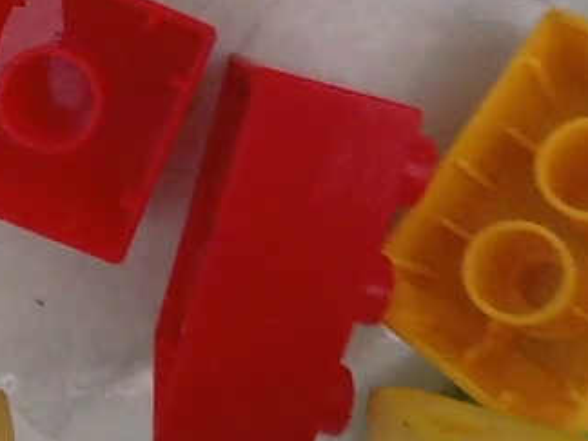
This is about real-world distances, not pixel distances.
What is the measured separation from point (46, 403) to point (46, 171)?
0.049 metres

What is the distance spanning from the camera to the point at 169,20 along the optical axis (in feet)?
0.262

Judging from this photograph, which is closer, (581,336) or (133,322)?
(581,336)

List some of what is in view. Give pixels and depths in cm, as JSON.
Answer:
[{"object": "upturned red brick", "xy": [48, 109], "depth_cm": 8.3}, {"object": "upturned orange brick", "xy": [574, 218], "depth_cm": 9.5}]

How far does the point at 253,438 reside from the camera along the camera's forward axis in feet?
0.294

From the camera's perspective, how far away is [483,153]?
101 millimetres

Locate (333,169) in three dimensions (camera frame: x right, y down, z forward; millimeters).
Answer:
(4, -6, 82)

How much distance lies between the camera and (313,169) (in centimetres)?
8.2

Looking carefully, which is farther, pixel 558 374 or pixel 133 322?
pixel 133 322

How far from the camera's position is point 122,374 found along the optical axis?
11.7 cm

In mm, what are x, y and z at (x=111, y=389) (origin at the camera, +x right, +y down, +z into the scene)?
(-30, 28, 117)

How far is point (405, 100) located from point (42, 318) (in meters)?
0.067

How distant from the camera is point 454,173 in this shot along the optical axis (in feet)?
0.330

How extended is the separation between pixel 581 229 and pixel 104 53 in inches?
2.54

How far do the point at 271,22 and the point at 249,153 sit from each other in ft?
0.111

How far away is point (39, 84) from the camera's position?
0.083m

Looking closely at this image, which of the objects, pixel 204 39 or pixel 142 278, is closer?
pixel 204 39

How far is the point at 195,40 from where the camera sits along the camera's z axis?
8.2cm
